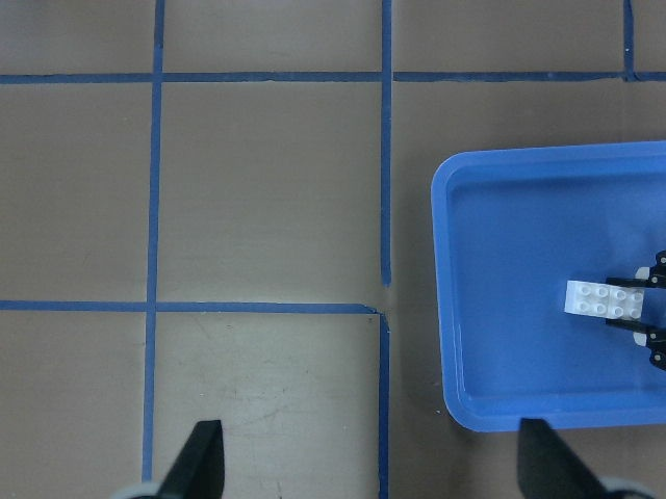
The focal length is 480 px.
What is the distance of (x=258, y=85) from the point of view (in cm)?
50.6

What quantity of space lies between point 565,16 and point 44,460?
709 millimetres

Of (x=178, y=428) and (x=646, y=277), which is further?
(x=178, y=428)

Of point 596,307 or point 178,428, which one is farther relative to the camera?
point 178,428

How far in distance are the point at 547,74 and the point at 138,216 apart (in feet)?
1.47

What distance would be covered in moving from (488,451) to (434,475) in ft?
0.19

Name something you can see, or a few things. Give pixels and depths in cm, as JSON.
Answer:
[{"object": "tray", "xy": [500, 261], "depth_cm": 48.7}]

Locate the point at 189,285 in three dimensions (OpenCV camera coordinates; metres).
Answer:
(-0.151, 0.035, 0.501)

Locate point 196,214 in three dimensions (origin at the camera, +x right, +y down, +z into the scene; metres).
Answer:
(-0.145, -0.038, 0.504)

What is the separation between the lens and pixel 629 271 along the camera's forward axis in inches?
18.98

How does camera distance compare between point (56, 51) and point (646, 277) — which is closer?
point (646, 277)

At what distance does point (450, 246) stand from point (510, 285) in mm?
72

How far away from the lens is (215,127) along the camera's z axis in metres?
0.51

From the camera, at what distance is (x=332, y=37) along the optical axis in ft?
1.66

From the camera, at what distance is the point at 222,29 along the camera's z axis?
1.672ft

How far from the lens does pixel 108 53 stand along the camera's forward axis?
20.20 inches

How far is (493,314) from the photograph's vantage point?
48.6 cm

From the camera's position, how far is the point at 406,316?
0.49 m
